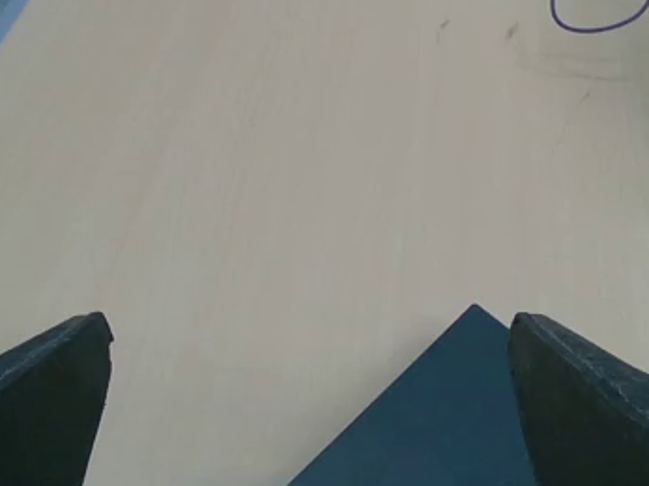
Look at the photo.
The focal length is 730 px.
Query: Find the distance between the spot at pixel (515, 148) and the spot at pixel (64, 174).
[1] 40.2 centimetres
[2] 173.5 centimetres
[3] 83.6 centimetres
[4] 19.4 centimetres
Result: 4
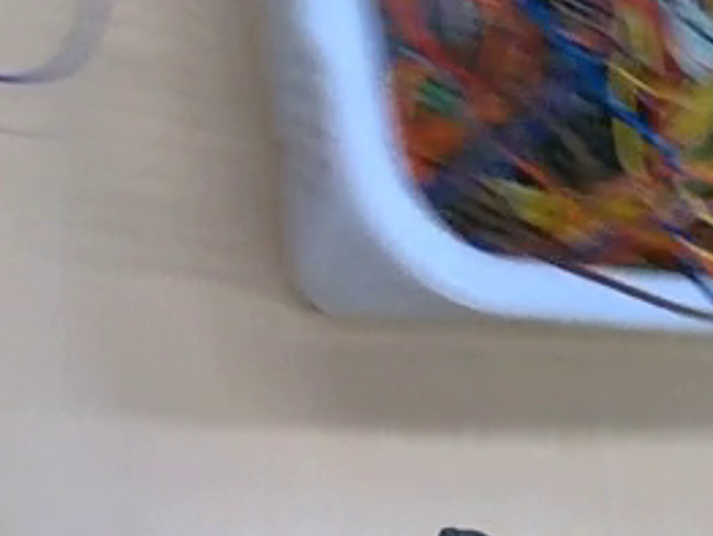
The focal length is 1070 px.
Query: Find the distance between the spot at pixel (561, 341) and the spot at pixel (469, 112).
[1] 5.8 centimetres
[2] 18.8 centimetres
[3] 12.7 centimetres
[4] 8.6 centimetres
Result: 3
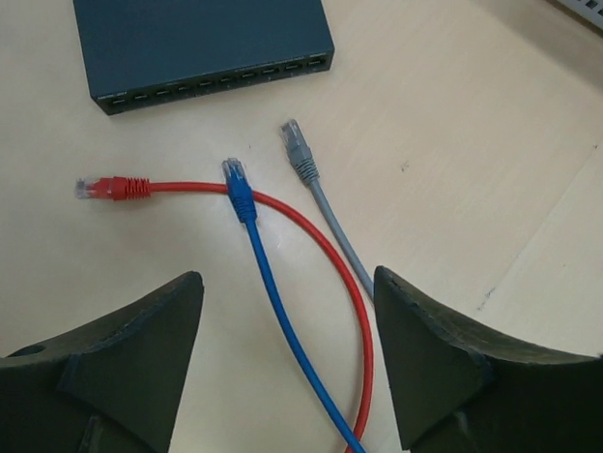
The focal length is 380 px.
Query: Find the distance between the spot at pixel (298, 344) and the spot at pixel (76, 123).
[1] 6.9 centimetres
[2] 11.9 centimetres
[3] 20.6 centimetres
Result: 3
